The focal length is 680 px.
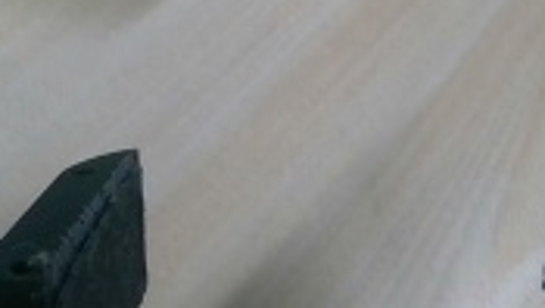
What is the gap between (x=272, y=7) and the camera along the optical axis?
17.3cm

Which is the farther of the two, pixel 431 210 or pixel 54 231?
pixel 431 210

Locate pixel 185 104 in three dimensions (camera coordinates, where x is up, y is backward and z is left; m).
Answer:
(0.011, -0.156, 0.020)

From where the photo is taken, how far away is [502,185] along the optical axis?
0.545ft

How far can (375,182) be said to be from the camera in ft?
0.521

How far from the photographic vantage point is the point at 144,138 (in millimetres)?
151

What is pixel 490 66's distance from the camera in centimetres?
18.1

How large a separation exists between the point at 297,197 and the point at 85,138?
0.048 metres

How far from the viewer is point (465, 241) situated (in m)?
0.158

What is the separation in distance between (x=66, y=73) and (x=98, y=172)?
0.066 m

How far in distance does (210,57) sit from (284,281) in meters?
0.056

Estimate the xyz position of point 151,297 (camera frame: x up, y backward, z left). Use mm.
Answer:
(-29, -137, 24)

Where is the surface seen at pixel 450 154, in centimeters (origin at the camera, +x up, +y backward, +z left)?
(0.0, -16.7, -4.4)

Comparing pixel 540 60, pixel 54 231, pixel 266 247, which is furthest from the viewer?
pixel 540 60

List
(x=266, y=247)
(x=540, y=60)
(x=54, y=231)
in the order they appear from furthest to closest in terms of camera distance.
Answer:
(x=540, y=60)
(x=266, y=247)
(x=54, y=231)

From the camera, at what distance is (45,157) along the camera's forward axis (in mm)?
144

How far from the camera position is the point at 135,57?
158 mm

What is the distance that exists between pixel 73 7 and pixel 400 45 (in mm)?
82

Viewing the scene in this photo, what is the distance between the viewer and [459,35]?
0.600ft

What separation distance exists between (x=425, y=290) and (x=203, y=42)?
78mm

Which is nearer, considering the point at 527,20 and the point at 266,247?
the point at 266,247

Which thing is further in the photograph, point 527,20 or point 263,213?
point 527,20
